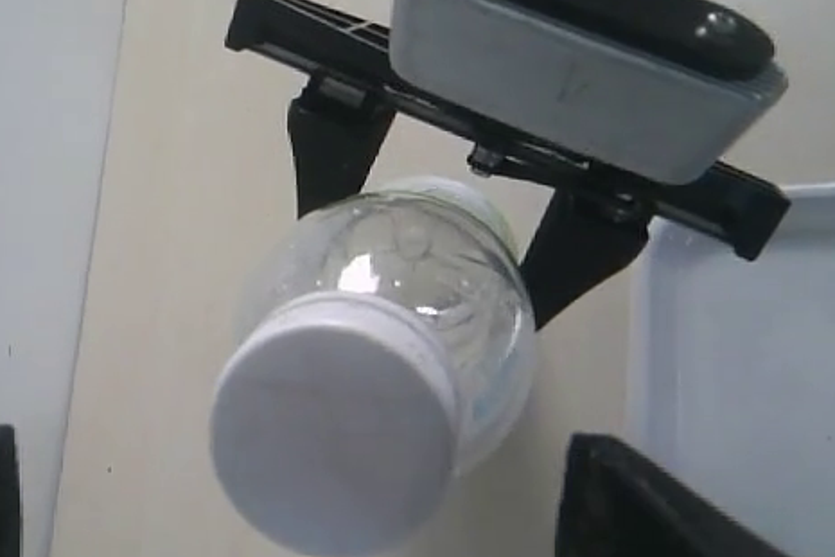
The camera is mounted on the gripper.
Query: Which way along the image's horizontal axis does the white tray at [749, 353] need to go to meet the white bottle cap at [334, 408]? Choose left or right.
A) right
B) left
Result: B)
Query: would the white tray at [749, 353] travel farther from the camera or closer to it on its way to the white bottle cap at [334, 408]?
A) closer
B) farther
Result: A)
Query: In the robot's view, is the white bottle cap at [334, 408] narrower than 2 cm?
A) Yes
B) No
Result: B)
